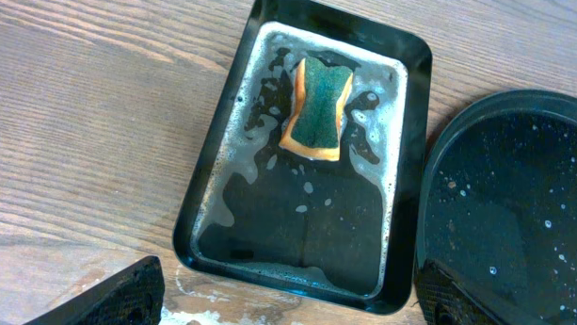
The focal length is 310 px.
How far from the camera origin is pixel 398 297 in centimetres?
24.8

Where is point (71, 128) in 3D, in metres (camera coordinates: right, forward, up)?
(-0.191, 0.268, 0.030)

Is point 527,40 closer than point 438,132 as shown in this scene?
No

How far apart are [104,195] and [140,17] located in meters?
0.18

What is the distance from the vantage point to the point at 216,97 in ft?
0.98

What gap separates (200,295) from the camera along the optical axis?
0.24 metres

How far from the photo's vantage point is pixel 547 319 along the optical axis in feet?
0.92

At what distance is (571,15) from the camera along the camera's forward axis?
1.402ft

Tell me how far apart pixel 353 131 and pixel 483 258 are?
17.5 cm

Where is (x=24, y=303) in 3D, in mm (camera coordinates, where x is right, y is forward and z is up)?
(-194, 224, -104)

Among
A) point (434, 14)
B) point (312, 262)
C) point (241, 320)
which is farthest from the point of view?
point (434, 14)

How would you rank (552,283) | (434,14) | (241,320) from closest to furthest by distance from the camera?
(241,320) < (552,283) < (434,14)

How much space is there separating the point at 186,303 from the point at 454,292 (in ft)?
0.72

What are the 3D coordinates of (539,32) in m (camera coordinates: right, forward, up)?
(0.339, 0.407, 0.175)

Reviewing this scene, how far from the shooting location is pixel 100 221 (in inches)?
9.81

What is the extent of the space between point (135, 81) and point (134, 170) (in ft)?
0.29

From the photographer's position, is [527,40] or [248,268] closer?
[248,268]

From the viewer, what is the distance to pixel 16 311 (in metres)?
0.22

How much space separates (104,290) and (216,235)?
19.1 centimetres

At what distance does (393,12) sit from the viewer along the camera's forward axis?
374 mm

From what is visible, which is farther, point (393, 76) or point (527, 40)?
point (527, 40)

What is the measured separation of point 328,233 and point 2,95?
0.31 meters

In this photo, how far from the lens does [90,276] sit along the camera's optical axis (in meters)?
0.24
